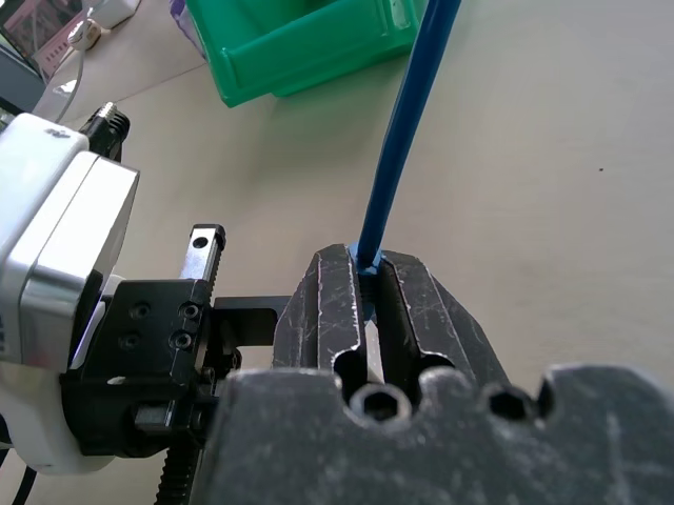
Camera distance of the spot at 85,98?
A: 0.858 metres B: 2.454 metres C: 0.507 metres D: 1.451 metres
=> C
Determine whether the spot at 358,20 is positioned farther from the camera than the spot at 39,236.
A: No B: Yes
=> B
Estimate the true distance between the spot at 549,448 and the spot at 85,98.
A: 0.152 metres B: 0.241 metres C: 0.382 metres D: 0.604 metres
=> D
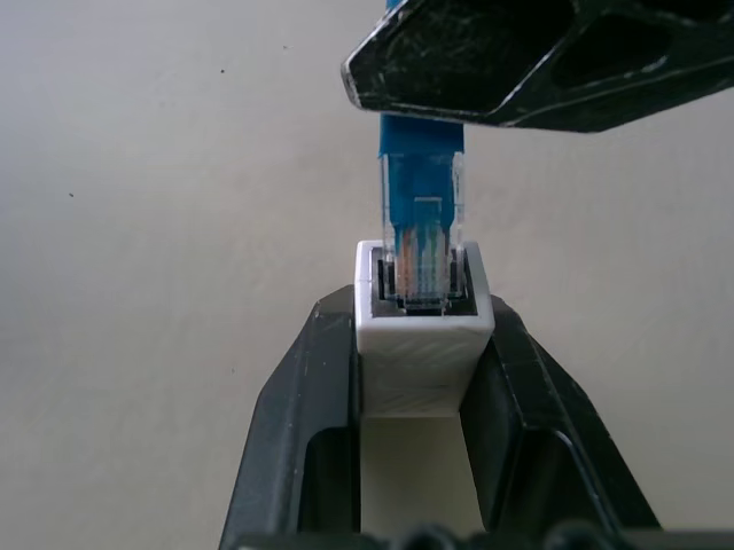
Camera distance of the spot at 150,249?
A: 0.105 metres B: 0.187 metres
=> A
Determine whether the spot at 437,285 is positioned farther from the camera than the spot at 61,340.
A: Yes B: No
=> B
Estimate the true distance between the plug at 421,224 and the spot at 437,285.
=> 0.010 metres
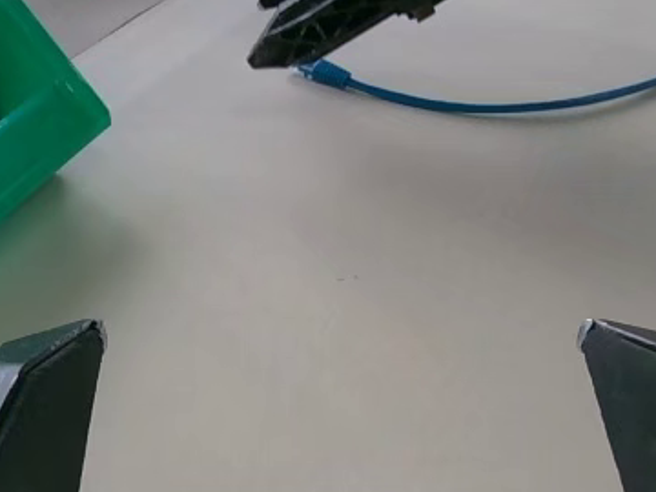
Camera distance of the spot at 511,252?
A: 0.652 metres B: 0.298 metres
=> B
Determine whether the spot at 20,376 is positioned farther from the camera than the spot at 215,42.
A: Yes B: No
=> B
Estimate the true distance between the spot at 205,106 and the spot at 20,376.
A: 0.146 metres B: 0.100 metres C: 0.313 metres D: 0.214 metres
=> C
